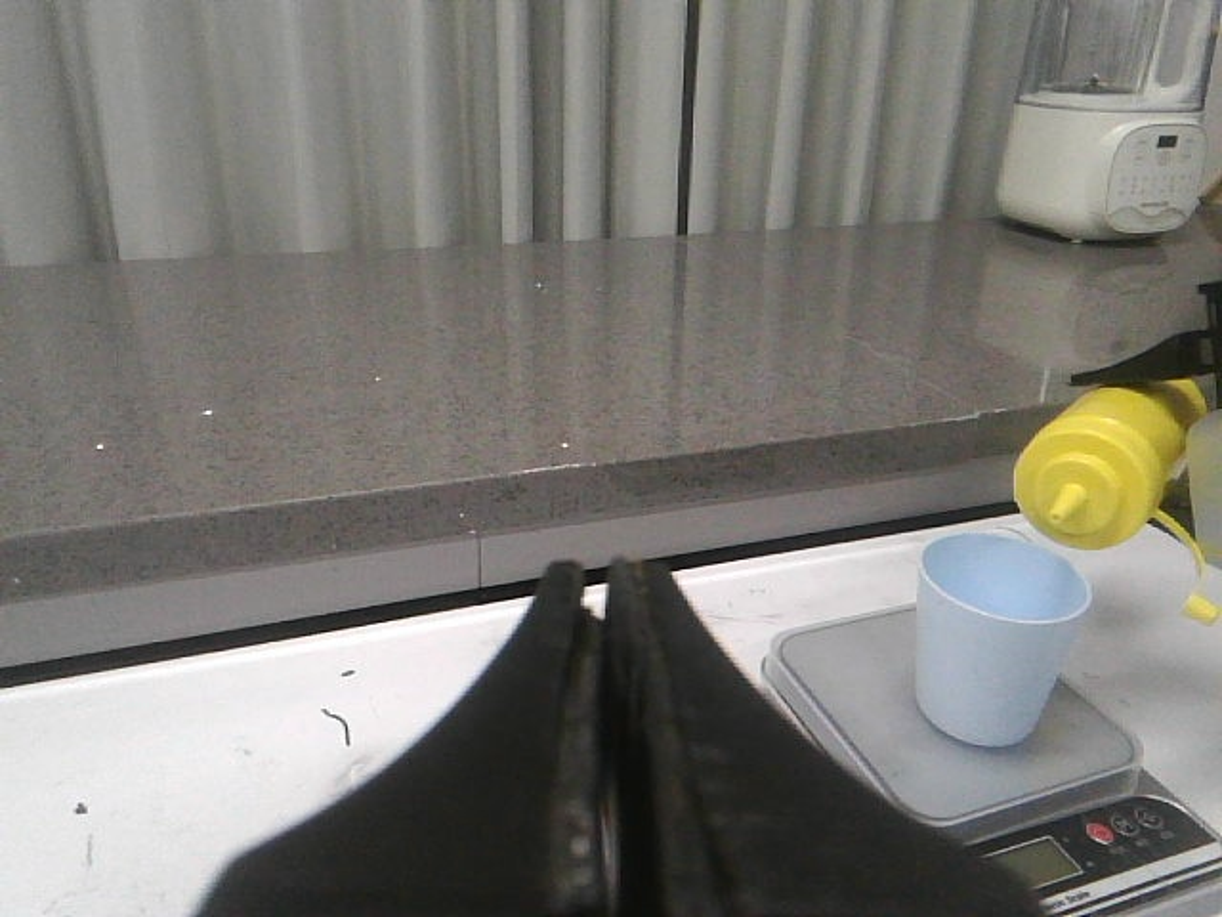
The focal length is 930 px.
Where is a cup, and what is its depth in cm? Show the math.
Location: (995, 637)
Endpoints: (988, 745), (1010, 536)
Size in the image = √((1010 - 988)² + (745 - 536)²) = 210 px
Actual size ≈ 10.1 cm
Distance = focal length · actual size / size in the image = 930 · 10.1 / 210 = 44.7 cm
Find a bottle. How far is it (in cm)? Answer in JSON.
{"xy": [1098, 465], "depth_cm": 44.0}
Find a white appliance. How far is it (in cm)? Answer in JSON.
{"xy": [1119, 134], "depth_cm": 114.2}
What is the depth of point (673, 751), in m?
0.078
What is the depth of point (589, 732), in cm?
8.2
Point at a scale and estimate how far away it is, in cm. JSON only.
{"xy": [955, 753], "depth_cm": 45.4}
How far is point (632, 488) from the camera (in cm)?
62.6
